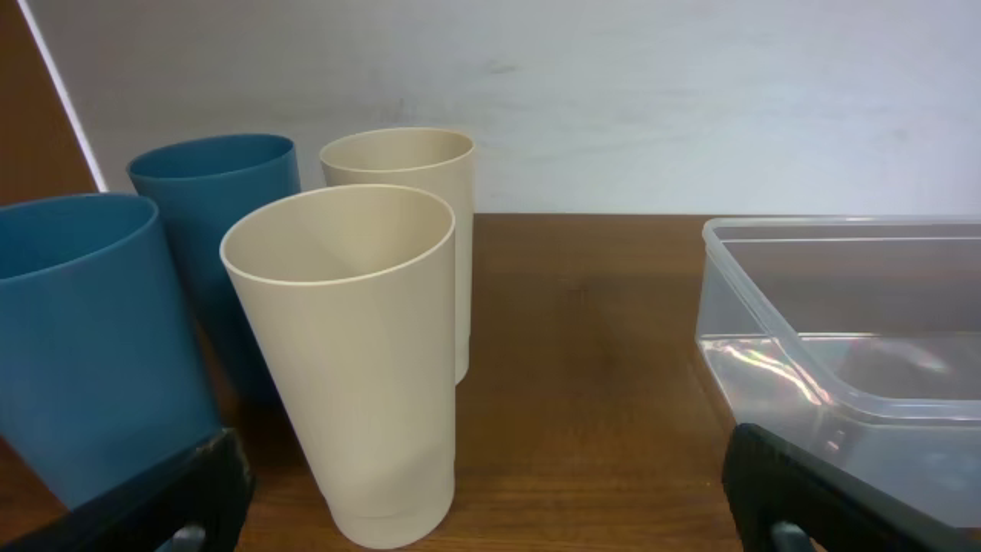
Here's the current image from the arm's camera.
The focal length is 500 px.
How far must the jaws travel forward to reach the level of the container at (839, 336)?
26.5 cm
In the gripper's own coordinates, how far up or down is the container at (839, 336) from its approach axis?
14.5 cm down
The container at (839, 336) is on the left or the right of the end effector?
right
